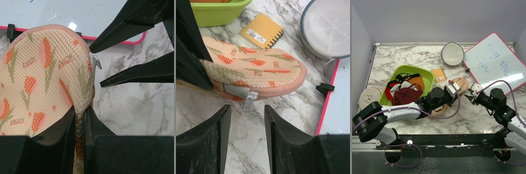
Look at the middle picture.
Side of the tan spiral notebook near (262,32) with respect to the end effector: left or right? right
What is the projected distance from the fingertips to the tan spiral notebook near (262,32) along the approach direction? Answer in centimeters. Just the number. 27.6
